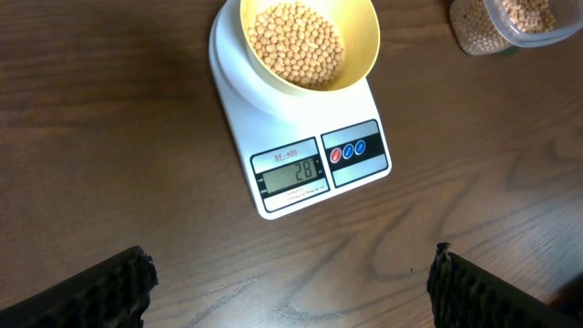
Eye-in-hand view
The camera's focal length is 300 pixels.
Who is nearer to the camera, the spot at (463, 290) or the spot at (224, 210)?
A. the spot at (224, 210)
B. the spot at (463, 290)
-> B
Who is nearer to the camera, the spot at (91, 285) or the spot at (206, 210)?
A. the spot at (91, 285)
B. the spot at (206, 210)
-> A
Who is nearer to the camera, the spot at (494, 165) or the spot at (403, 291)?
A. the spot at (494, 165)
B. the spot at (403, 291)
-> B
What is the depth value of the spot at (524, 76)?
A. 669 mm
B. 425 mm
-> B
